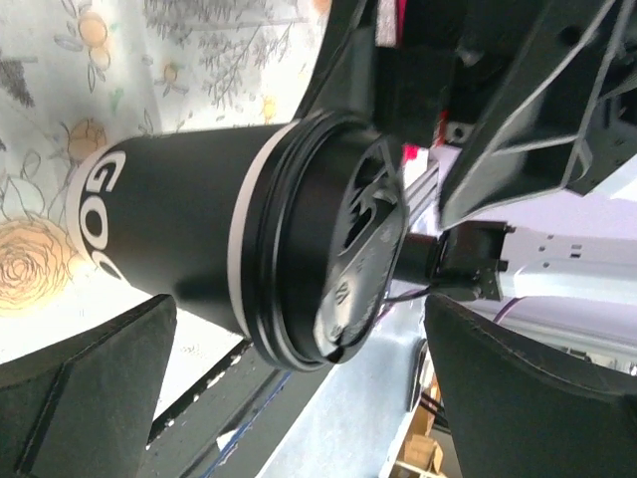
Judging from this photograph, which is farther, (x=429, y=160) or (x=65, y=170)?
(x=429, y=160)

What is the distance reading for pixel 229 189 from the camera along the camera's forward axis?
0.13 metres

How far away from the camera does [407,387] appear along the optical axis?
2.819ft

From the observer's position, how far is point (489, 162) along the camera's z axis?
15.9 centimetres

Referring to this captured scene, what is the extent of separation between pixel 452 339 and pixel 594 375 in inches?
1.92

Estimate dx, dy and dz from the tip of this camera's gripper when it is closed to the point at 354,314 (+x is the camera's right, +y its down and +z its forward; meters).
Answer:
(0.019, 0.006, 0.000)

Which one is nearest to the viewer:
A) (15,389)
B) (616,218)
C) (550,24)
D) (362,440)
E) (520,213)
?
(15,389)

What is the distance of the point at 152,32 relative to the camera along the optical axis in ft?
0.64

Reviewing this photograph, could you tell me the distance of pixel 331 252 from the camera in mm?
116

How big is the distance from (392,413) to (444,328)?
71.0 centimetres

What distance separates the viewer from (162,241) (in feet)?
0.45

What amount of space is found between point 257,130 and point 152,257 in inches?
2.16

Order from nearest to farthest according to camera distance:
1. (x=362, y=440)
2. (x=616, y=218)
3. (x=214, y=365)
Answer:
(x=214, y=365)
(x=362, y=440)
(x=616, y=218)

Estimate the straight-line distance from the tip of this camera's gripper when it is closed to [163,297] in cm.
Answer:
4.6

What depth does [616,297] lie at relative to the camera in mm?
401

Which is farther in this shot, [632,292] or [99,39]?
[632,292]

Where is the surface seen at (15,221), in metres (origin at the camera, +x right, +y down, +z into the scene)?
(-0.112, -0.006, 0.154)

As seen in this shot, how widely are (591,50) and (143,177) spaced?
17.4cm

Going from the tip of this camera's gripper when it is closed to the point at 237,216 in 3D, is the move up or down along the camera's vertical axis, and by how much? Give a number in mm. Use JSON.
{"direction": "up", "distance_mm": 27}

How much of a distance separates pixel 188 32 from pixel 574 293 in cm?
40.8

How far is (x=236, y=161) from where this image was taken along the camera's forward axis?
0.13 metres

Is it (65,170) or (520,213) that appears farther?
(520,213)

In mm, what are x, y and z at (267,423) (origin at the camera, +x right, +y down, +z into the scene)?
(-43, 153, 351)

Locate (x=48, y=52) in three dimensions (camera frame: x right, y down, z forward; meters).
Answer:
(-0.101, -0.070, 0.156)

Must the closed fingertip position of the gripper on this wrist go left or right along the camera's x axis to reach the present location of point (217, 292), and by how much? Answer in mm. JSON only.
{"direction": "left", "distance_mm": 25}

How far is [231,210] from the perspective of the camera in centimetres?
12.3

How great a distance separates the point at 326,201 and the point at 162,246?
0.191ft
